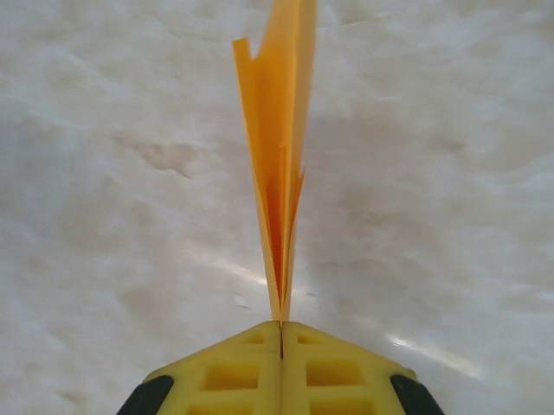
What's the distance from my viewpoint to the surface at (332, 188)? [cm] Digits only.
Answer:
25
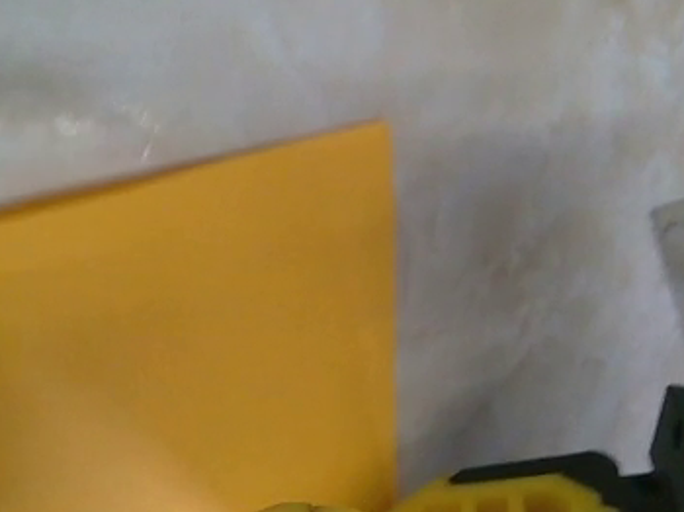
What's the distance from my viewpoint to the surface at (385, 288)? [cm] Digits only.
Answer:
17
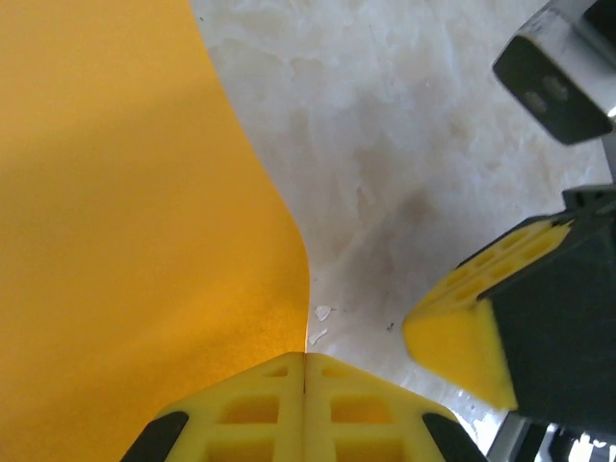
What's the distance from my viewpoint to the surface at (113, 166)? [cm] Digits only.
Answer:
12
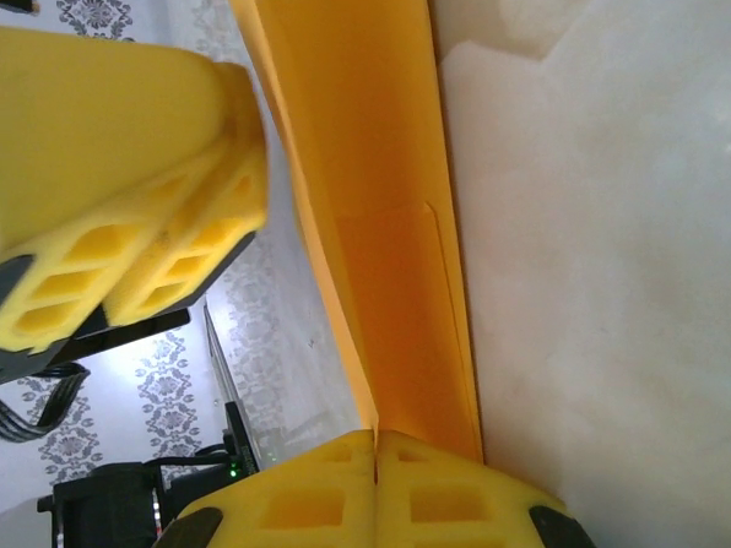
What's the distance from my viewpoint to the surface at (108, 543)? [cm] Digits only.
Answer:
34
